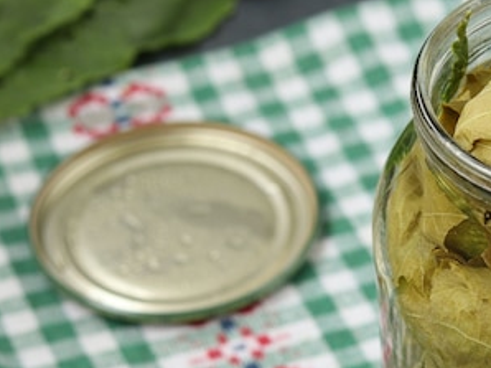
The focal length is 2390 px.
The longest side of the gold metal lid is approximately 89 mm.
The camera sees the gold metal lid at a depth of 736 mm.
